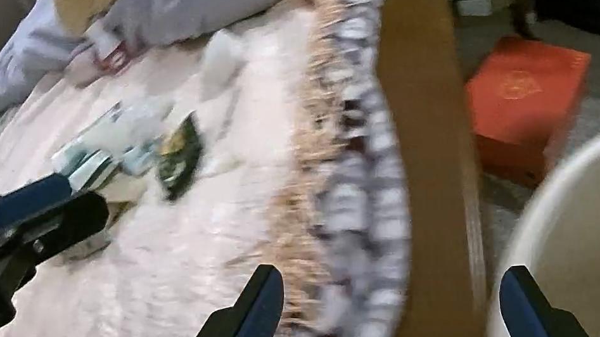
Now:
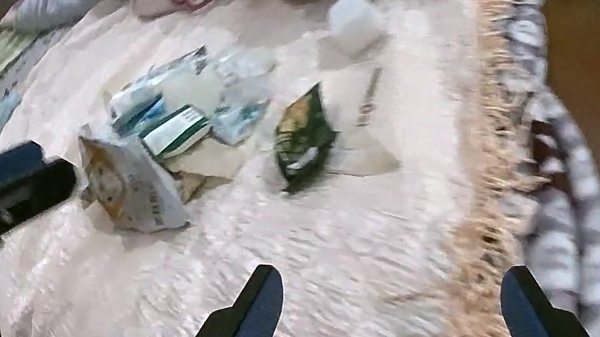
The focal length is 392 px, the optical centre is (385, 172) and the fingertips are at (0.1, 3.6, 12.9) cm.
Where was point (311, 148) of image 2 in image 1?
[181, 163]
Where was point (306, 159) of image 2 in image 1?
[178, 172]
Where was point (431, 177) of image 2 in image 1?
[263, 165]
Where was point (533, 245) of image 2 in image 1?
[328, 199]
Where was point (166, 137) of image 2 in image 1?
[83, 176]
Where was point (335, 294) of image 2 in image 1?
[196, 268]
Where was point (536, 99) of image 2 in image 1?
[351, 82]
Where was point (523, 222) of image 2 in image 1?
[321, 182]
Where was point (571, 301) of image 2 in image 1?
[357, 238]
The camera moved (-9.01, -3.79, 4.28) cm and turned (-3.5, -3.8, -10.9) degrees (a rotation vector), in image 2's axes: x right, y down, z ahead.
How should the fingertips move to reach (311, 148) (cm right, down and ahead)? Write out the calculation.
In image 1: (181, 163)
Lens distortion: too large to triangulate
Depth ≈ 24.5 cm
Right of the camera = (x − centre x) × depth / focal length = (311 − 385) × 24.5 / 392 = -4.6 cm
Down from the camera = (y − centre y) × depth / focal length = (148 − 172) × 24.5 / 392 = -1.5 cm
Offset = (right, down, depth) − fingertips = (-4.6, -1.5, 24.5) − (0.1, 3.6, 12.9) = (-4.7, -5.1, 11.6) cm
Would the fingertips close on that exact spot? no
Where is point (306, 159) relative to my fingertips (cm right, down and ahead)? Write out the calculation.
In image 1: (178, 172)
Lens distortion: too large to triangulate
Depth ≈ 24.2 cm
Right of the camera = (x − centre x) × depth / focal length = (306 − 385) × 24.2 / 392 = -4.9 cm
Down from the camera = (y − centre y) × depth / focal length = (159 − 172) × 24.2 / 392 = -0.8 cm
Offset = (right, down, depth) − fingertips = (-4.9, -0.8, 24.2) − (0.1, 3.6, 12.9) = (-5.0, -4.4, 11.3) cm
Would the fingertips close on that exact spot? no
